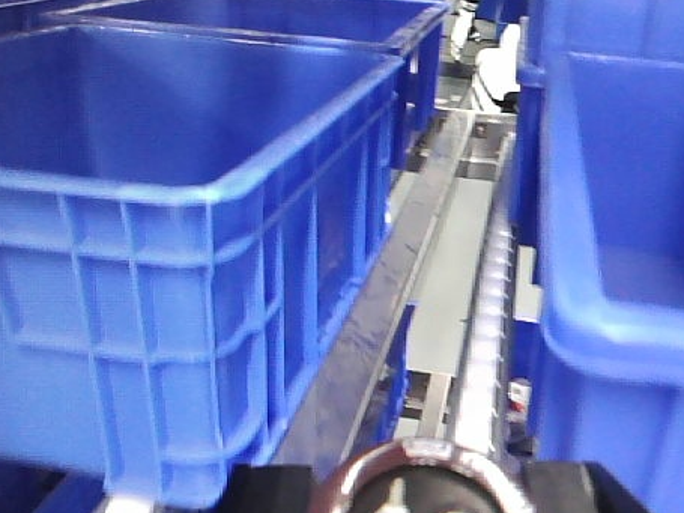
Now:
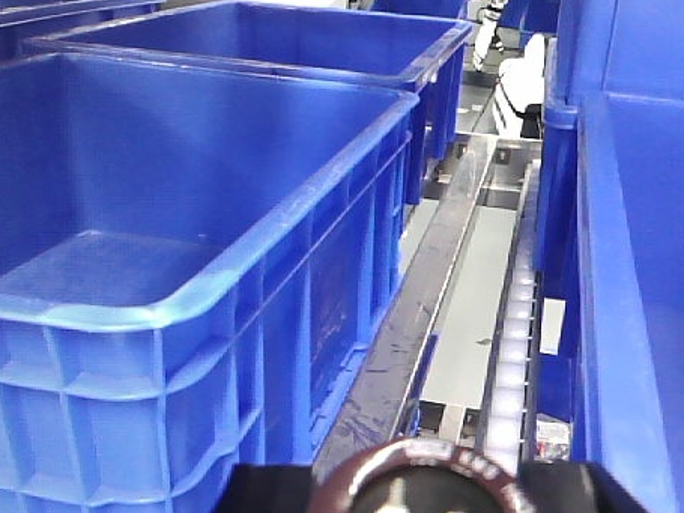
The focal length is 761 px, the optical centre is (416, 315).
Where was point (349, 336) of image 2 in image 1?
[346, 271]
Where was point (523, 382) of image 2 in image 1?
[501, 313]
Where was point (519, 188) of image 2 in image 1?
[496, 160]
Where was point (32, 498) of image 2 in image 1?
[100, 361]
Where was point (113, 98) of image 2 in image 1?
[123, 65]
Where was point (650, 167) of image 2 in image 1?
[610, 121]
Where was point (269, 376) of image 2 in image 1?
[285, 278]
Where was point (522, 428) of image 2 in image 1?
[500, 348]
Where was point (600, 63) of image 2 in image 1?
[565, 28]
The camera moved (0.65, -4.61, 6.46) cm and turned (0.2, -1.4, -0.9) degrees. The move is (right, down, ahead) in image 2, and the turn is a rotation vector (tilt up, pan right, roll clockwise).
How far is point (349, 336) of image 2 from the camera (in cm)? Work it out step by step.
Match in image 1: (346, 271)
Lens distortion: small
With the camera's turn undone = (346, 271) rotated by (-0.2, 1.4, 0.9) degrees = (365, 273)
Disparity in y = 273 - 336 = -63 px
Pixels from centre = 273 - 315 = -42 px
Depth = (focal length × move down - pixels from centre × move ahead) / disparity = (761 × (-4.61) - (-42) × 6.46) / (-63) = (-3508.21 - (-271.32)) / (-63) = -3236.89 / (-63) = 51.4 cm
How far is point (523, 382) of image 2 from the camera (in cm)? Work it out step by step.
Match in image 1: (501, 313)
Lens distortion: small
With the camera's turn undone = (501, 313) rotated by (-0.2, 1.4, 0.9) degrees = (520, 317)
Disparity in y = 317 - 382 = -65 px
Pixels from centre = 317 - 315 = 2 px
Depth = (focal length × move down - pixels from centre × move ahead) / disparity = (761 × (-4.61) - 2 × 6.46) / (-65) = (-3508.21 - 12.92) / (-65) = -3521.13 / (-65) = 54.2 cm
